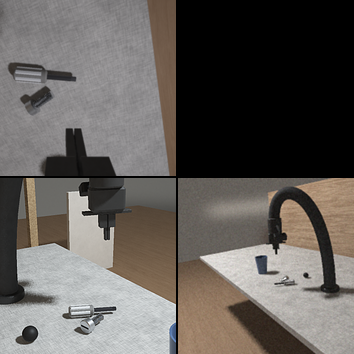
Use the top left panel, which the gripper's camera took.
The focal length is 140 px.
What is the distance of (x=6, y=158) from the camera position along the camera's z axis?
319mm

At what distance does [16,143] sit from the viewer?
0.31 m

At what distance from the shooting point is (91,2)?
24.2 centimetres

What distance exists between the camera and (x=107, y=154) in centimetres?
37.5

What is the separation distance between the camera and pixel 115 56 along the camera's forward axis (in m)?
0.29

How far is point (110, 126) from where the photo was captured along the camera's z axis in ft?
1.13
